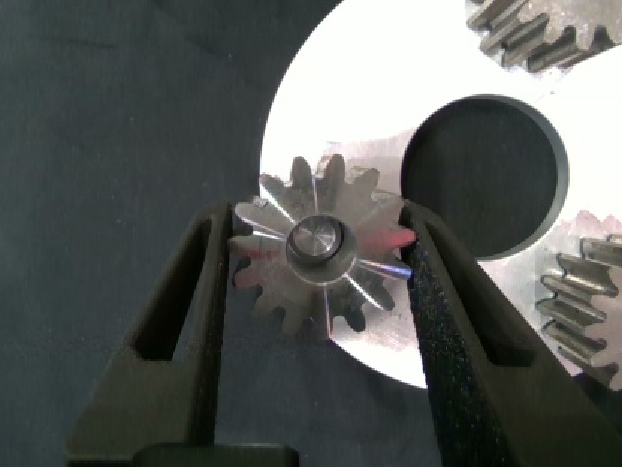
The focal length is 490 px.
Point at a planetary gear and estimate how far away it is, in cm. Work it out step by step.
Location: (322, 244)
Edge pixels: (311, 318), (334, 156)
Span in the image = √((334 - 311)² + (318 - 156)²) = 164 px
Actual span ≈ 3.6 cm
Depth = focal length × actual span / span in the image = 490 × 3.6 / 164 = 10.8 cm
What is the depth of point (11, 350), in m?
0.172
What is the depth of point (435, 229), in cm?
11.0
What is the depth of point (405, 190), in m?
0.157
